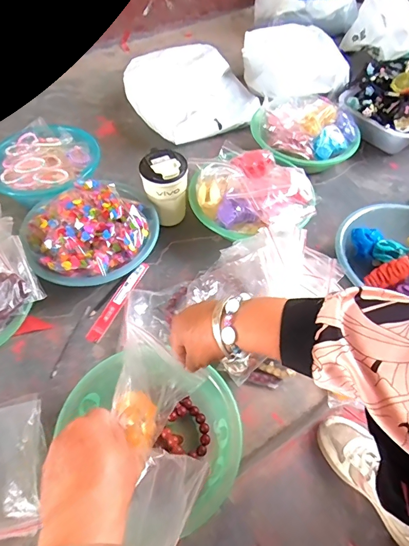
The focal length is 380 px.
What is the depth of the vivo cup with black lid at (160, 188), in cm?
73.6
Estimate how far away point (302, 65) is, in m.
0.961
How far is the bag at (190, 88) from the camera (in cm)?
98.8
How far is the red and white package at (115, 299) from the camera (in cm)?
68.1
